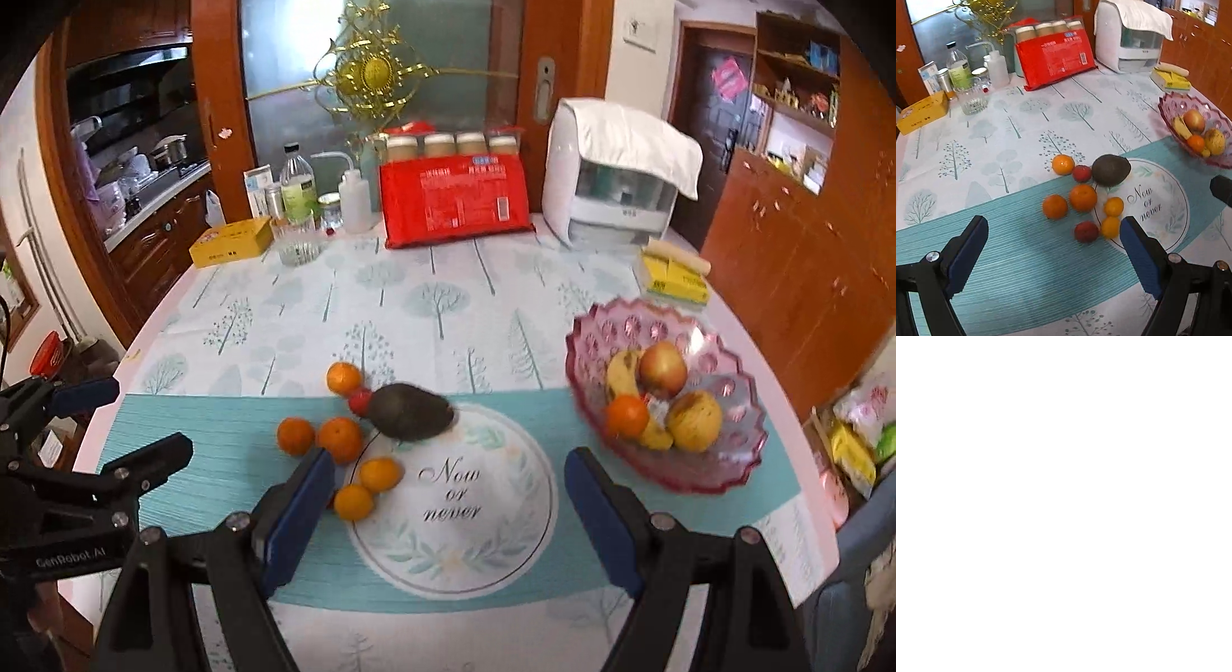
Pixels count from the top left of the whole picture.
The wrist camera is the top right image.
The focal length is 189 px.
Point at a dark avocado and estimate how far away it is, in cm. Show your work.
Location: (1111, 170)
Edges: (1107, 187), (1113, 154)
Size in the image = √((1113 - 1107)² + (187 - 154)²) = 34 px
True size ≈ 5.6 cm
Distance from the camera = focal length × true size / size in the image = 189 × 5.6 / 34 = 31.1 cm
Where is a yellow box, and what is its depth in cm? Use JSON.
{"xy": [922, 113], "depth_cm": 47.1}
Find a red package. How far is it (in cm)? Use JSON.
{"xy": [1056, 56], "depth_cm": 50.9}
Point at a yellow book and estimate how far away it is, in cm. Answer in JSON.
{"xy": [1171, 80], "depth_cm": 51.2}
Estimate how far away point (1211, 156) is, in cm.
34.9
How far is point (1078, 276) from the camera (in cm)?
24.5
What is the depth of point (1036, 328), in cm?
19.8
